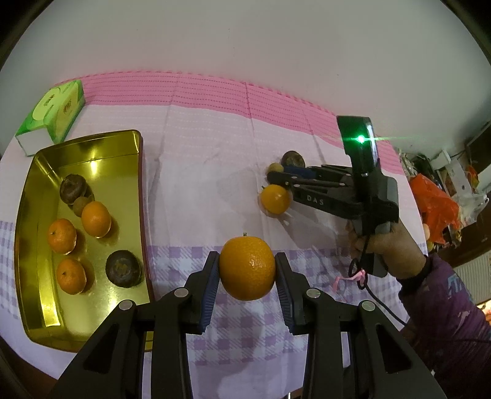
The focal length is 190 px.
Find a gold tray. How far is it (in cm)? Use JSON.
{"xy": [116, 149], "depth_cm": 19.9}
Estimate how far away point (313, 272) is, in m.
0.242
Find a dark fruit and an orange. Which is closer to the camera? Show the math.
Dark fruit: pixel (123, 270), depth ≈ 14.7 cm
Orange: pixel (246, 265), depth ≈ 9.9 cm
Compare the depths: 9.9 < 14.7
Closer: orange
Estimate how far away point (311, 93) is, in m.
0.423
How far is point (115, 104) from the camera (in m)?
0.251
